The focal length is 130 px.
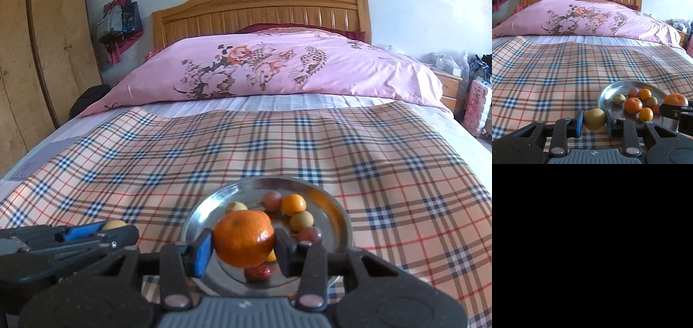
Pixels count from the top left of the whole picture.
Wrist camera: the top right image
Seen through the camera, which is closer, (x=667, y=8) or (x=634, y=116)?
(x=634, y=116)

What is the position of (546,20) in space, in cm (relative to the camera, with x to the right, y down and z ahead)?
(-30.2, -39.8, 72.9)

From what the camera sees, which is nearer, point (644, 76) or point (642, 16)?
point (644, 76)

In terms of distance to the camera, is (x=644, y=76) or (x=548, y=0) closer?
(x=644, y=76)

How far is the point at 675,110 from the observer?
0.133 m

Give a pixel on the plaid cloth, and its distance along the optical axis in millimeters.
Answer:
(534, 80), 385 millimeters

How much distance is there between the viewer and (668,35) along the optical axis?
95.4cm

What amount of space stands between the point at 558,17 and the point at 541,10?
0.452 ft

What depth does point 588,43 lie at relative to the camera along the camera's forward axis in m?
0.703

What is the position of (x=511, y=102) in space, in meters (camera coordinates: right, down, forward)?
(-0.220, 0.055, 0.295)

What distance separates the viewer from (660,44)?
0.902 meters

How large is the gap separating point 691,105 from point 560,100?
29.1 centimetres

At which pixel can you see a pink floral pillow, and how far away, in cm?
(585, 19), 77.9 cm

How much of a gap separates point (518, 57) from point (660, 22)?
4.218ft

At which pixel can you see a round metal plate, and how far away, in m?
[611, 92], 0.338 m

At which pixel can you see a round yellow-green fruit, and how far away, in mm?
(594, 119), 132 mm

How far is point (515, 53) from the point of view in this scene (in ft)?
1.671

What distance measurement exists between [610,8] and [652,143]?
109.0 centimetres

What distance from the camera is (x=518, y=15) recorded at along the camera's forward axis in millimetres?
694

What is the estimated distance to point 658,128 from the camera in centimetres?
8.0

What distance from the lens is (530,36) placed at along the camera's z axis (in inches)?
29.84
